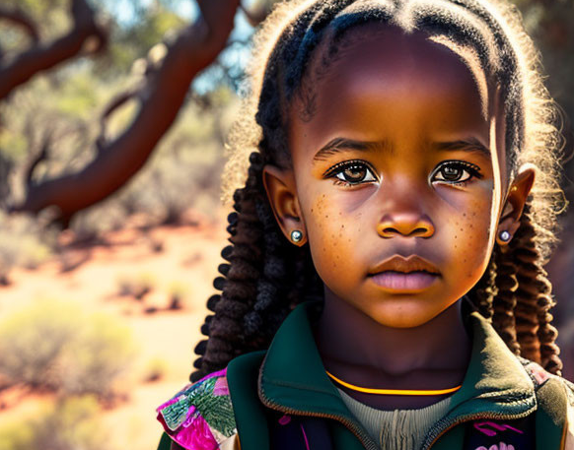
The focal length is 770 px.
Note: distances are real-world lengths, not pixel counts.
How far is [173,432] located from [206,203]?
14629mm

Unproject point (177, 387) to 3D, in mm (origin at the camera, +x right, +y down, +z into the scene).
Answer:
(-850, 1262, 6011)

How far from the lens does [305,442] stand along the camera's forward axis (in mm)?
1326

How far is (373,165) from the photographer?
132cm

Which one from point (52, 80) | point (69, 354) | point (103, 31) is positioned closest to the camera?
point (69, 354)

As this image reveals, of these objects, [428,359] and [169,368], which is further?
[169,368]

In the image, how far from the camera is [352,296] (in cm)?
136

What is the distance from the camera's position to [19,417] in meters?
5.49

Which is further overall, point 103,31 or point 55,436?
point 103,31

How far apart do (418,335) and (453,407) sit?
0.59 feet

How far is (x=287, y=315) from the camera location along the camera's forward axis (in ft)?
5.54

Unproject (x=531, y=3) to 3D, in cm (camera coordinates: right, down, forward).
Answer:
(225, -204, 709)

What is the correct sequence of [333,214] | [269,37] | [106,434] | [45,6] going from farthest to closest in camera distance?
[45,6] → [106,434] → [269,37] → [333,214]

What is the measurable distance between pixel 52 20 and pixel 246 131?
643 inches

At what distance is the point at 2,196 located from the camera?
1433cm

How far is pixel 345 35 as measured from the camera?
1.37 m

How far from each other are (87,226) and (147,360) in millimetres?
7863

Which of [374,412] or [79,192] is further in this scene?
[79,192]

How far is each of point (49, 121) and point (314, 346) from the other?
2004 centimetres

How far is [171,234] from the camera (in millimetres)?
13922

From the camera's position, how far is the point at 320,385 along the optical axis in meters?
1.36

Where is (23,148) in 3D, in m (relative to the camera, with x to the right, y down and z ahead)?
(-6.78, -1.96, 20.72)

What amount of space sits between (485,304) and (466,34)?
64 centimetres
